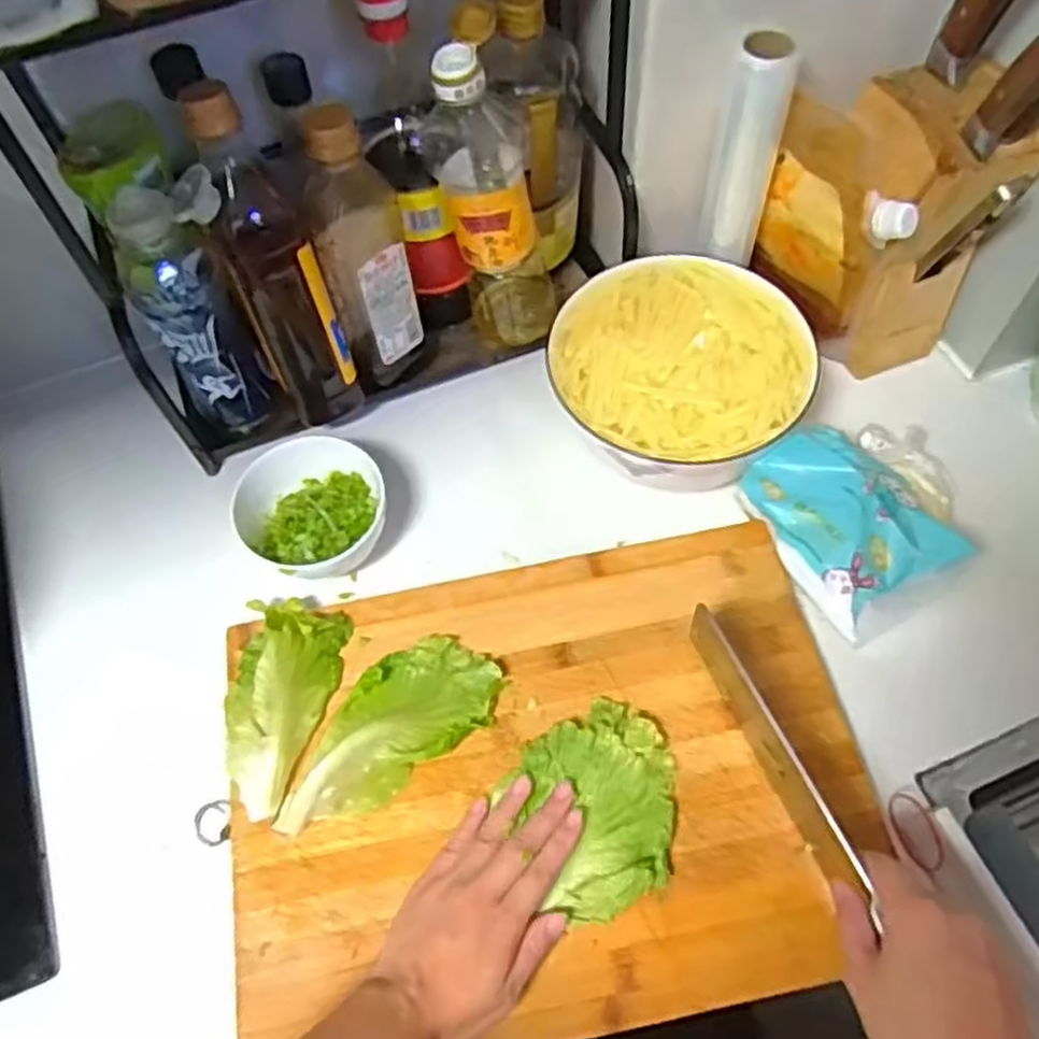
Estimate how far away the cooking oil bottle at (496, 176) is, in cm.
64.6
